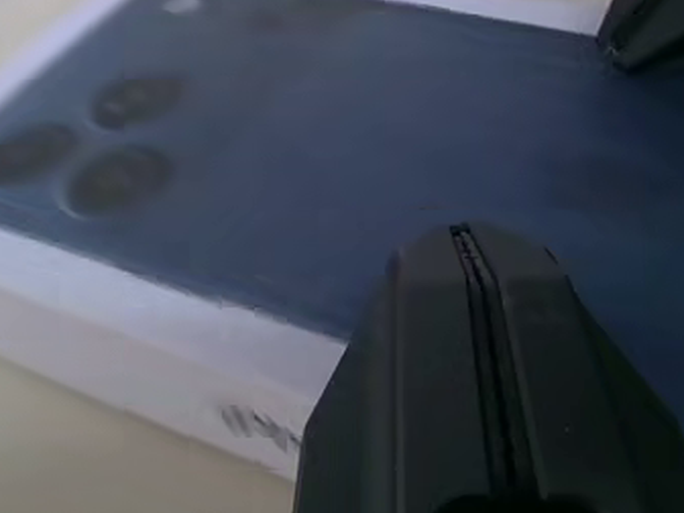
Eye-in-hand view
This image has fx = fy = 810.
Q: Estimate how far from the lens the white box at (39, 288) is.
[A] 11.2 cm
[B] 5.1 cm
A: [A]
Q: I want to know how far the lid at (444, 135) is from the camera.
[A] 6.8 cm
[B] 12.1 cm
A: [B]
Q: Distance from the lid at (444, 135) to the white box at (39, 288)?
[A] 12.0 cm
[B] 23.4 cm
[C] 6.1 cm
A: [C]
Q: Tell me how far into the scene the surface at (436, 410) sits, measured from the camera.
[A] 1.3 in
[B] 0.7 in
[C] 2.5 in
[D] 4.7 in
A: [C]
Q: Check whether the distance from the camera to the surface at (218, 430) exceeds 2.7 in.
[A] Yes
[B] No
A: [A]
